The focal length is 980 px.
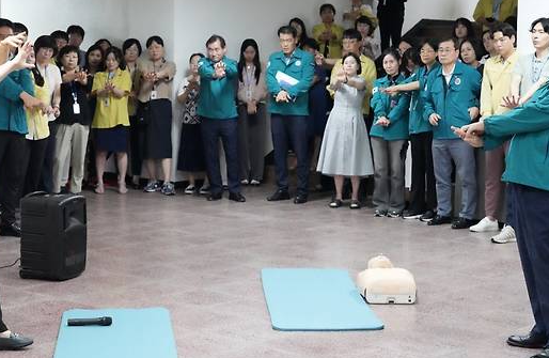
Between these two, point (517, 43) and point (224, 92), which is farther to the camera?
point (224, 92)

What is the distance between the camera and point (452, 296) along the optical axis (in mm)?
5773

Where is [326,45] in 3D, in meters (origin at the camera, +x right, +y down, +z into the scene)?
(0.57, -1.48, 10.91)

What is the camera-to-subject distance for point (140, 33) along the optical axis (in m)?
11.3

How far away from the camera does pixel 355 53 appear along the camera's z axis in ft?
30.5

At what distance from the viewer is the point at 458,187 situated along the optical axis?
8.85m

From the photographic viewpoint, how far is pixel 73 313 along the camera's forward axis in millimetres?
5220

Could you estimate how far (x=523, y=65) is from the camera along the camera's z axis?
7624 mm

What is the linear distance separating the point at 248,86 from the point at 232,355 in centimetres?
640

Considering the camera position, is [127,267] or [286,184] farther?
[286,184]

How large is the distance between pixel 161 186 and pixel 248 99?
4.41 ft

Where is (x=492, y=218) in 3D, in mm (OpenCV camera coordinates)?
(1815, 328, 8208)

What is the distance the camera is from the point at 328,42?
35.7ft

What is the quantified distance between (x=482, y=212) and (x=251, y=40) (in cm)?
338

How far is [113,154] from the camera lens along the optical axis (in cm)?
1128

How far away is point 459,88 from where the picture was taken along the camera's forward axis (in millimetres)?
8230

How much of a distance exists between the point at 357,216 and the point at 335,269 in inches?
98.8

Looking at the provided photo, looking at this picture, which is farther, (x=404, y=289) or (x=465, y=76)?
(x=465, y=76)

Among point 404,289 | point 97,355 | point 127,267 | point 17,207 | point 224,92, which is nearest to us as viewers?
point 97,355

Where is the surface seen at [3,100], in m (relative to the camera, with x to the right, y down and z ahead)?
(-2.02, -0.58, 7.29)

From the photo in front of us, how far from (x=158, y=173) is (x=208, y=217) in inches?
88.2

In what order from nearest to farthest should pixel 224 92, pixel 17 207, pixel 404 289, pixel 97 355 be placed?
pixel 97 355 → pixel 404 289 → pixel 17 207 → pixel 224 92

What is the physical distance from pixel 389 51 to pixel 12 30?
3.37 m
